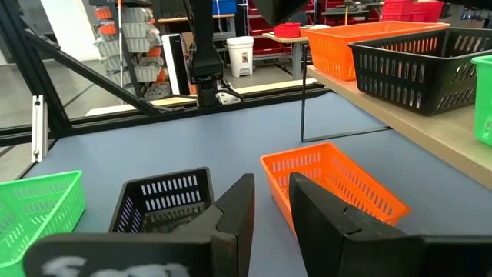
Operator: Gust hitting the black basket at [416, 70] on its centre-facing side: would it move left or right in the photo?
Robot: right
Operator: Would the black basket at [416, 70] have to move rightward in the picture to reach its centre?
Robot: no
